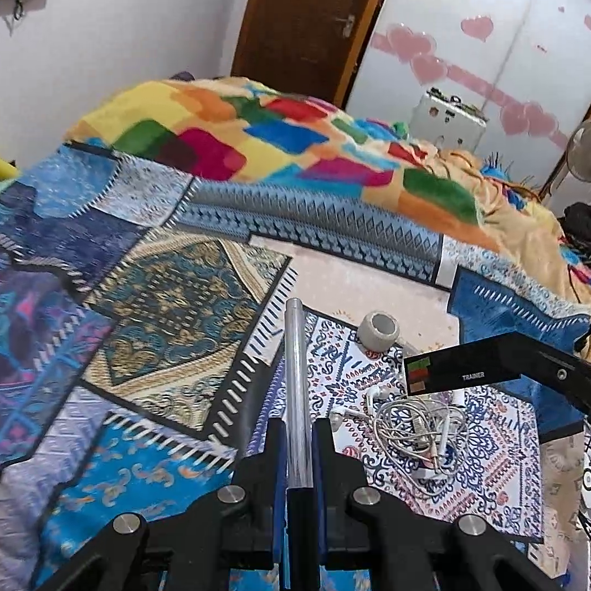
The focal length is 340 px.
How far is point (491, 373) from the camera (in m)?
0.155
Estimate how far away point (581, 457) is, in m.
0.296
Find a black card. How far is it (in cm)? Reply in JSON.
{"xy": [461, 369], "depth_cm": 17.0}
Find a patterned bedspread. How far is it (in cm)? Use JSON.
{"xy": [168, 297], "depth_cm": 31.7}
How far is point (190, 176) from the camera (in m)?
0.493
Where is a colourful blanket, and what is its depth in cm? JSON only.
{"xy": [278, 137], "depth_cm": 57.8}
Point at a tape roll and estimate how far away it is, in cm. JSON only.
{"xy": [379, 330], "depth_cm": 33.2}
